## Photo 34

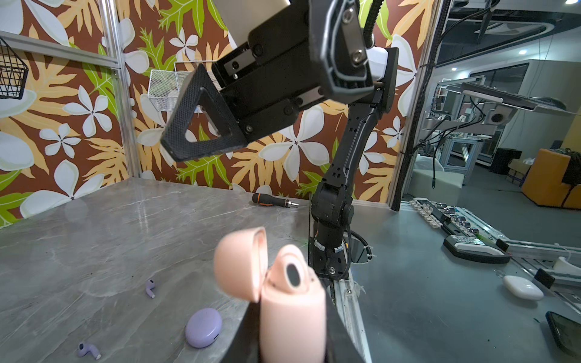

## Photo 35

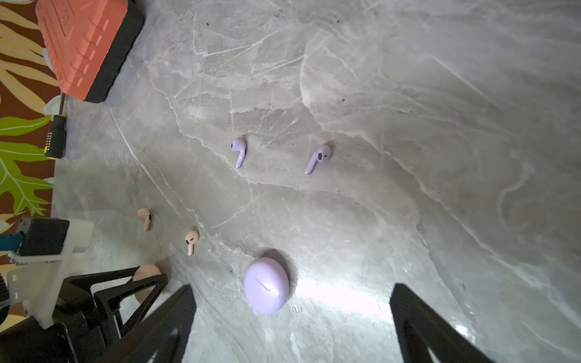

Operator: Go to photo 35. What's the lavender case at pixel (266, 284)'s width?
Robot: 48 mm
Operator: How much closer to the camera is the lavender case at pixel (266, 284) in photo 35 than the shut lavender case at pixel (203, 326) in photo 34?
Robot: 92 mm
